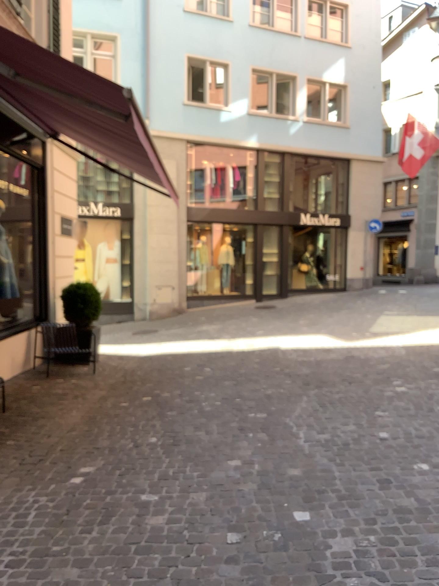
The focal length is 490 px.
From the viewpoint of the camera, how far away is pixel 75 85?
3555 mm

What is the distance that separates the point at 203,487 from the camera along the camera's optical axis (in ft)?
10.5

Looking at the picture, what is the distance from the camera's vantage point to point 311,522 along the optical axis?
2.68 meters

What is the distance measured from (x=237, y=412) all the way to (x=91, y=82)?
313 centimetres

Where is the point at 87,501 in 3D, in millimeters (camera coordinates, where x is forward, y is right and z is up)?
(3080, -834, -1311)

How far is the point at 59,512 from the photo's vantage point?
2943 millimetres

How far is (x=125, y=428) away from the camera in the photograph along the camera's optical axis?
452 cm

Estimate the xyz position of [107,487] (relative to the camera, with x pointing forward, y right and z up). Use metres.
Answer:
(3.27, -0.75, -1.30)

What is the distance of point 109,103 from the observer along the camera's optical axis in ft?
11.7

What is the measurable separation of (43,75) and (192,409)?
323cm

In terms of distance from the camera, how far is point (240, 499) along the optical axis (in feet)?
9.84

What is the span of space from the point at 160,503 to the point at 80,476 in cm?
79

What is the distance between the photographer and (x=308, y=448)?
3.78 metres

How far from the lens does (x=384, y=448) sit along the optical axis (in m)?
3.71

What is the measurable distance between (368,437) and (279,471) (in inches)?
38.9

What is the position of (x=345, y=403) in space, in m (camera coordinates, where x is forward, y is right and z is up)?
(4.89, 1.24, -1.10)
